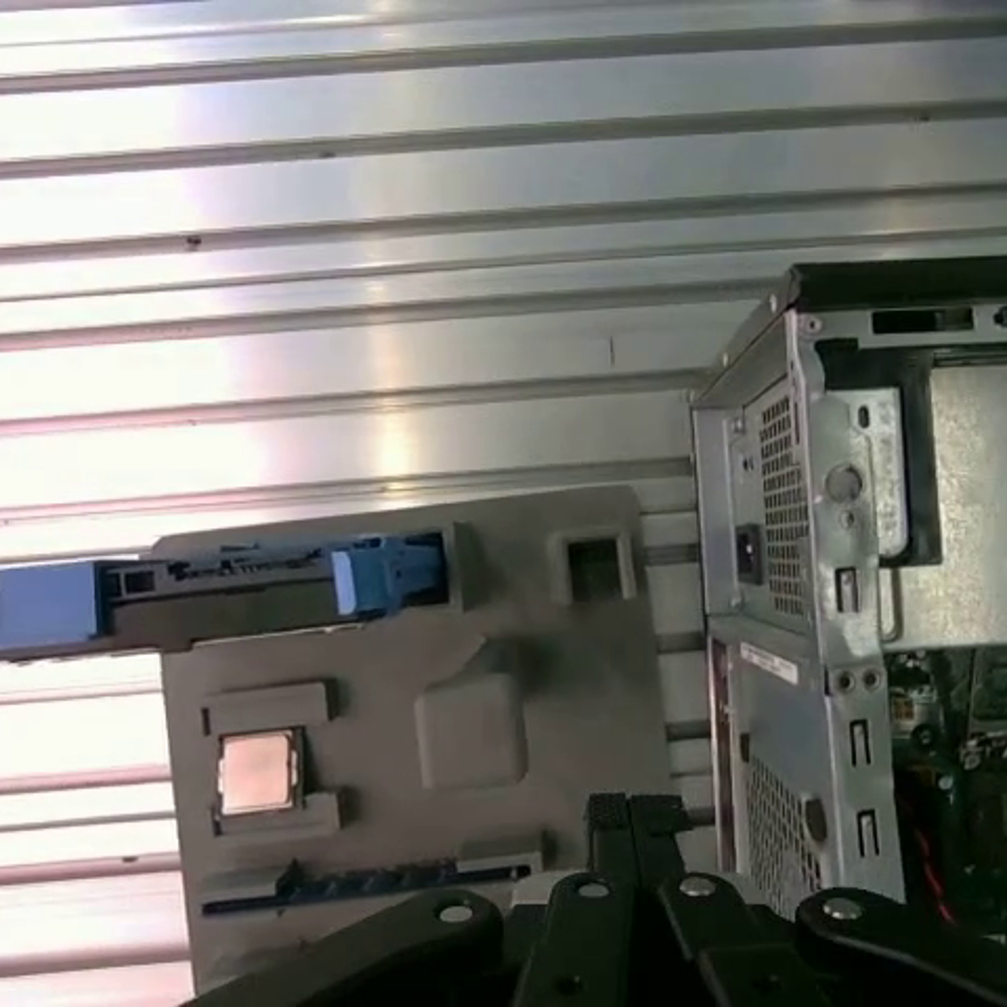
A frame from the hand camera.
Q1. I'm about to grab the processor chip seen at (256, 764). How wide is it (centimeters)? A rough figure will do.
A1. 3 cm or so.

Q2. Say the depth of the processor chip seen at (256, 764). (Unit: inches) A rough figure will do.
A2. I'd say 14 in.

